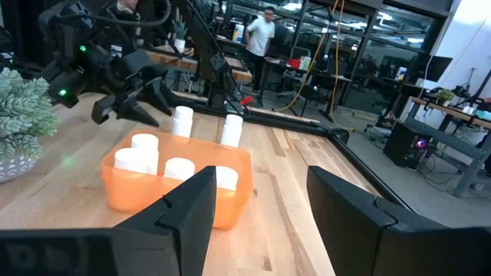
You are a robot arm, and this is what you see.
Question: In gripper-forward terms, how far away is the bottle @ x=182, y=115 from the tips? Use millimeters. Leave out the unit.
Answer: 404

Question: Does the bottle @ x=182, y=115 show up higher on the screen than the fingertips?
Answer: yes

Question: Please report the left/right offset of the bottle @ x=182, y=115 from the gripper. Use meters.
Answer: left by 0.136

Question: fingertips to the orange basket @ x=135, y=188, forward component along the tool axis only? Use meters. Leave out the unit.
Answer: 0.158

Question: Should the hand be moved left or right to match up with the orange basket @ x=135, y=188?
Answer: left

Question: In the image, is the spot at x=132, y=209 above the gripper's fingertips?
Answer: no

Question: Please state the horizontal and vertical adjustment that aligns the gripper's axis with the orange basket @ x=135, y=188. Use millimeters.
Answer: left by 138, then down by 104

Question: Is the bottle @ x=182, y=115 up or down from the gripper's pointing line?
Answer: down

